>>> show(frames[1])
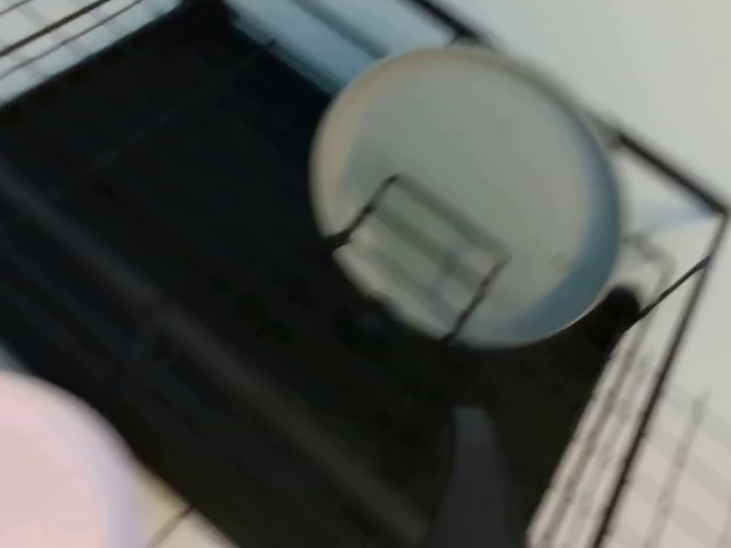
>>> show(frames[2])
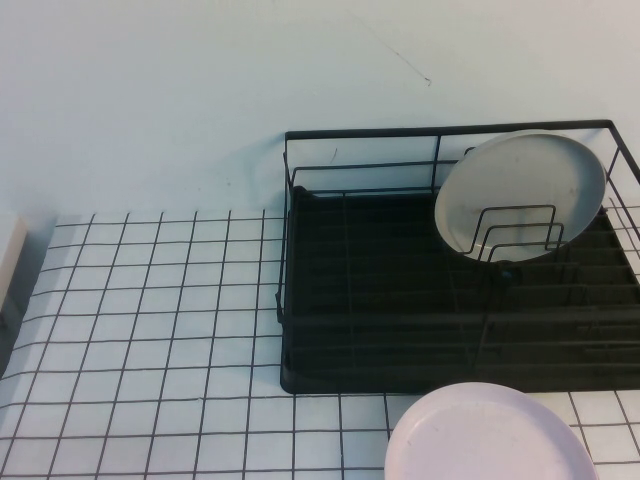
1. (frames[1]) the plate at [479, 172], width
7.9in
